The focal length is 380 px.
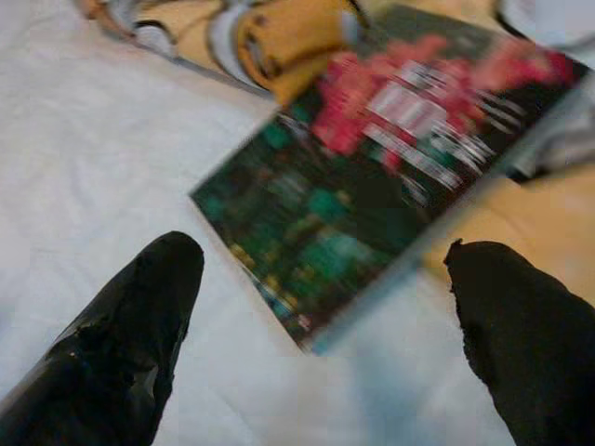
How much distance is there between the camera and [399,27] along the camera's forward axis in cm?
24.7

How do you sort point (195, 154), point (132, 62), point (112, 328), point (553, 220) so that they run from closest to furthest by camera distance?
point (112, 328)
point (553, 220)
point (195, 154)
point (132, 62)

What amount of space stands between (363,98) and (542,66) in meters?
0.097

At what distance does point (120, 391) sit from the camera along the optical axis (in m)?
0.060

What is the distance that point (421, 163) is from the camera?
201 mm

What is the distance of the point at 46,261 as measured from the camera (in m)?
0.269

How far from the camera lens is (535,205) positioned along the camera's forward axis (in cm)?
17.4

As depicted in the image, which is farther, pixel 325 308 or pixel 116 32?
pixel 116 32

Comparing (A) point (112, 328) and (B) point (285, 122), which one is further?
(B) point (285, 122)

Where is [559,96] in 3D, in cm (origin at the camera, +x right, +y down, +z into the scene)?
(13.3, -6.2, 18.9)

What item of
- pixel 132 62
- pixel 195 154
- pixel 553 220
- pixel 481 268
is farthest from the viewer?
pixel 132 62

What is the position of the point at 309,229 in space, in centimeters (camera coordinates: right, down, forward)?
(0.6, 0.6, 21.3)

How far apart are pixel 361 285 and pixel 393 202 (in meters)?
0.048

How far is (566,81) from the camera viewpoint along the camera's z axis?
0.628ft

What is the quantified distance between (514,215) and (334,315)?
0.325ft

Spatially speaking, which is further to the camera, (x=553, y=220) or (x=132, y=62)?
(x=132, y=62)

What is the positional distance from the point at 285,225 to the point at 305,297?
0.046 metres

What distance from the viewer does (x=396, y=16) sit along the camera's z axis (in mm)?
253

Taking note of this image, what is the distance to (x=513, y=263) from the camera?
82 mm

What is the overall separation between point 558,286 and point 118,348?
0.270ft

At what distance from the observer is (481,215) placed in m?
0.183

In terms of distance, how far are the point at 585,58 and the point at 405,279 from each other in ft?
0.501

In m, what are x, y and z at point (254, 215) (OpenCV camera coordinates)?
(-0.027, -0.002, 0.232)
